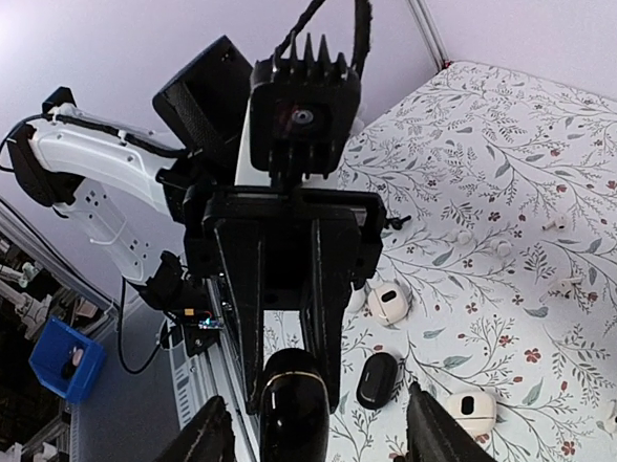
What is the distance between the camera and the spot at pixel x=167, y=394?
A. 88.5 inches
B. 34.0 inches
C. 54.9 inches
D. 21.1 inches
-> D. 21.1 inches
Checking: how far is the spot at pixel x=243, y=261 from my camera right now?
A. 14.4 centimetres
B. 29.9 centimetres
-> A. 14.4 centimetres
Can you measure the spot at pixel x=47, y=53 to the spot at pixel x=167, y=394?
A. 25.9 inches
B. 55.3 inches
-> A. 25.9 inches
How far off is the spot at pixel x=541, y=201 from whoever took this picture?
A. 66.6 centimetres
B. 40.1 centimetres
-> B. 40.1 centimetres
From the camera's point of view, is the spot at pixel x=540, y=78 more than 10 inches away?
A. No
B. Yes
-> B. Yes
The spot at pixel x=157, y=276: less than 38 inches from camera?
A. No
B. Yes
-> B. Yes
